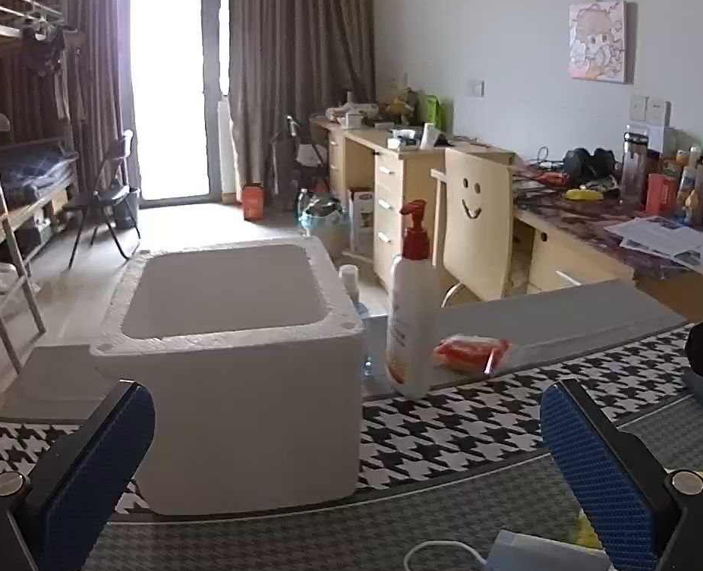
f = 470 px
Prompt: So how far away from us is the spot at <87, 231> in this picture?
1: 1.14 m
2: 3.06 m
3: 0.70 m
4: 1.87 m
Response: 2

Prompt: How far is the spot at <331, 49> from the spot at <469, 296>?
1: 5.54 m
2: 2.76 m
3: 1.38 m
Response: 2

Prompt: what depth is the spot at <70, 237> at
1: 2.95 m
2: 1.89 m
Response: 1

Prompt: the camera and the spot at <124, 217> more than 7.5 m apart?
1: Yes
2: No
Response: 2

